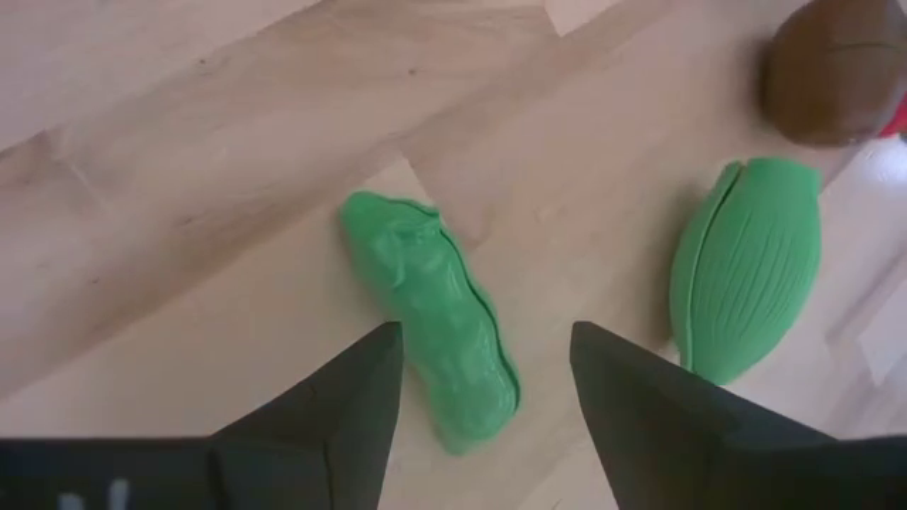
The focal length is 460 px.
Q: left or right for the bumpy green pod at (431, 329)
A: left
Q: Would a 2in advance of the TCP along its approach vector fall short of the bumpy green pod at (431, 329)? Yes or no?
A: no
